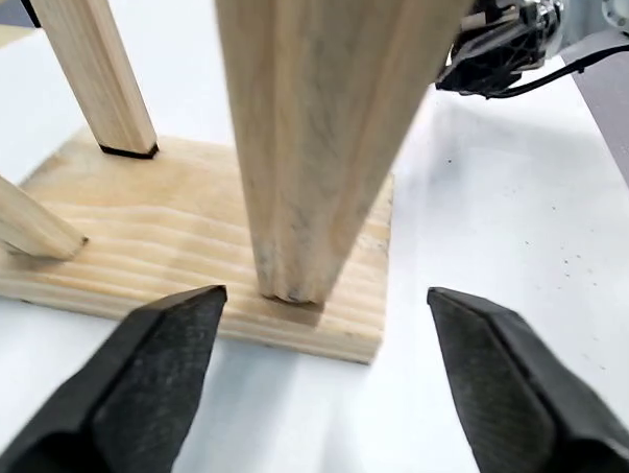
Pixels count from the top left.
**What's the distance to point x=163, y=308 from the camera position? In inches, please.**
2.8 in

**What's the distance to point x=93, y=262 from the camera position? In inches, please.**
6.6 in

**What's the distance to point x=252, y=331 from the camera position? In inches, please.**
6.2 in

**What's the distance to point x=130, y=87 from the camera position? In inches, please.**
8.4 in

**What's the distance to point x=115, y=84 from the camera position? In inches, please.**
8.1 in

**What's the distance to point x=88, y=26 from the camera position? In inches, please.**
7.1 in

